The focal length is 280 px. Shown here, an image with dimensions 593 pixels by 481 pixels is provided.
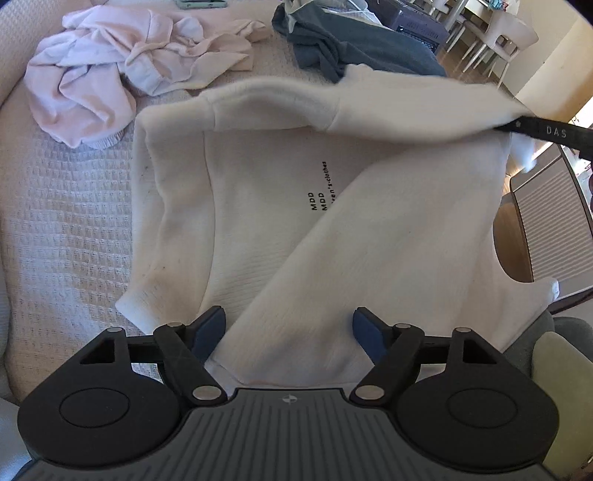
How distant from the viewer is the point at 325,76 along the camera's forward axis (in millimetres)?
261

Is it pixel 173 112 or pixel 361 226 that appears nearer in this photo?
pixel 173 112

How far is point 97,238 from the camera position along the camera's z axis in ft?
0.555

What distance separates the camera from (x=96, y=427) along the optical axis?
4.1 cm

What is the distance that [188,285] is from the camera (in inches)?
6.28

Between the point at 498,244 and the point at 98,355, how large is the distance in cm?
116.3

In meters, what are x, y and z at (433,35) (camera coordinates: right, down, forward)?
(0.506, -0.737, 0.650)

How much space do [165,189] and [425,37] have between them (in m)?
1.014

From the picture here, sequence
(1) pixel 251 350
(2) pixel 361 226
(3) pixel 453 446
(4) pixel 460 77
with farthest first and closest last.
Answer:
(4) pixel 460 77 → (2) pixel 361 226 → (1) pixel 251 350 → (3) pixel 453 446

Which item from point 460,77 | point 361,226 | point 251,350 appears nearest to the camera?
point 251,350

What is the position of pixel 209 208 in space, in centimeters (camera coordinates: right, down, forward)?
(-5.2, -2.5, 17.7)

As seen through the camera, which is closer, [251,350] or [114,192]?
[251,350]

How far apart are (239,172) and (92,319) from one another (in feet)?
0.479

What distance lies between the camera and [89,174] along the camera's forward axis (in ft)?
0.591

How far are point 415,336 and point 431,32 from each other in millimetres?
1050

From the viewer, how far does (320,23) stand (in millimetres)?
245

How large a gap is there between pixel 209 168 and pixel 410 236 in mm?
142

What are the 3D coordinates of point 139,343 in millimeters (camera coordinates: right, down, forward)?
(-53, 34, 84)

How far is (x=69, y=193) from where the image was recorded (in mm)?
169

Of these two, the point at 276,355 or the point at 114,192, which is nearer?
the point at 276,355

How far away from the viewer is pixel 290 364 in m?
0.134

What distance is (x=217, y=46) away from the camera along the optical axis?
0.222 metres

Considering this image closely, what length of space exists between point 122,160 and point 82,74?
0.115 meters
